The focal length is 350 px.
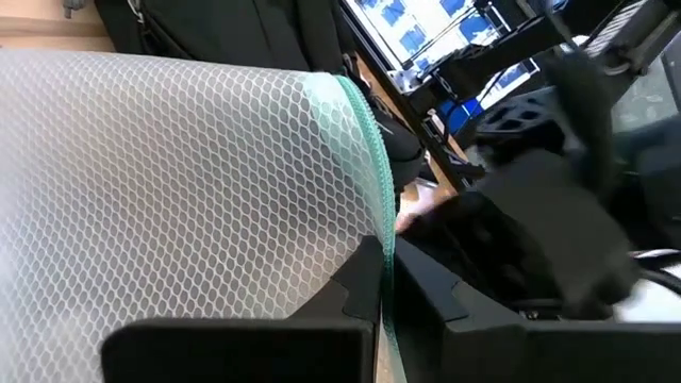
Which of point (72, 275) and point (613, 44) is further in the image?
point (613, 44)

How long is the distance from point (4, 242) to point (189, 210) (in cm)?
7.2

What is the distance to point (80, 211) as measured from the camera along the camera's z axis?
0.123 metres

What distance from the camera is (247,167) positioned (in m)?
0.114

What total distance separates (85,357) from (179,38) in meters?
0.290

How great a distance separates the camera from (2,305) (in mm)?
119

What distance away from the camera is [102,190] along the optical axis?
12.3cm

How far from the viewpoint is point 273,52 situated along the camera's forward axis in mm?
401

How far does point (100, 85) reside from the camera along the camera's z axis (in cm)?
12.5

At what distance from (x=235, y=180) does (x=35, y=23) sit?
279mm

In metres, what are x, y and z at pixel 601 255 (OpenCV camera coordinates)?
(0.114, 0.027, 0.151)

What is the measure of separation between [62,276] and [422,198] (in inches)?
19.29

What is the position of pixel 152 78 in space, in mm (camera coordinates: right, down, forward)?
(-68, -42, 122)

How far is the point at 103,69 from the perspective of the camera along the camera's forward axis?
12.7cm

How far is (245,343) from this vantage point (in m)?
0.035

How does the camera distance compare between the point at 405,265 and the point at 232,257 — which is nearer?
the point at 405,265

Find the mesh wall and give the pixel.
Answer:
[182,192]

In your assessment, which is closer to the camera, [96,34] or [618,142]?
[618,142]
